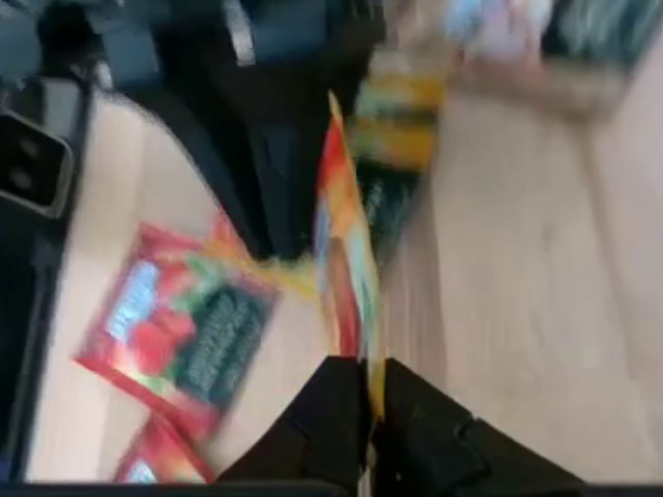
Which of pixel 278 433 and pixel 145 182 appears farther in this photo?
pixel 145 182

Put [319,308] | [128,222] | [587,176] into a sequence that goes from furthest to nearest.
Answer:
[128,222], [319,308], [587,176]

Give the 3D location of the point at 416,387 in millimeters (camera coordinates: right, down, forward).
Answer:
(13, 22, 87)

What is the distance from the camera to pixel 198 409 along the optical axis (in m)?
0.18

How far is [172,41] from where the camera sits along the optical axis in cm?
15.7

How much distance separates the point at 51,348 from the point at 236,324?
4.23 inches

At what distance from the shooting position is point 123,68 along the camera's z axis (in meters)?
0.16

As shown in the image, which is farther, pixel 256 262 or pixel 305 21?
pixel 256 262

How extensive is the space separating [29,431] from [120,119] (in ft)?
0.51

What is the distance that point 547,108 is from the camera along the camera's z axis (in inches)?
6.66

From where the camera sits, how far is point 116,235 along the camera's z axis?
0.25 meters

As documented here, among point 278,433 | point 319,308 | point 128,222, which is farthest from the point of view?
point 128,222

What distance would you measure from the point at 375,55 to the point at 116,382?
156mm

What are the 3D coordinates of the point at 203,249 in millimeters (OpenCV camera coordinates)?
(-50, 1, 213)

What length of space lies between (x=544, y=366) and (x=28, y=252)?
0.25m

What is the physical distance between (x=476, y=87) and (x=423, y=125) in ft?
0.07

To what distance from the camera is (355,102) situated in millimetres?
201

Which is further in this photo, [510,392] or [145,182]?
[145,182]

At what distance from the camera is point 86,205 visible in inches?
10.61

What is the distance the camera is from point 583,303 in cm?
14.4

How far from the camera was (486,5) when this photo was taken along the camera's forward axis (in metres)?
0.19

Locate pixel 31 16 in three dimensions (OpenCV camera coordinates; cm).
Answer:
(-9.2, -7.1, 16.8)

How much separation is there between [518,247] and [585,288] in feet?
0.07
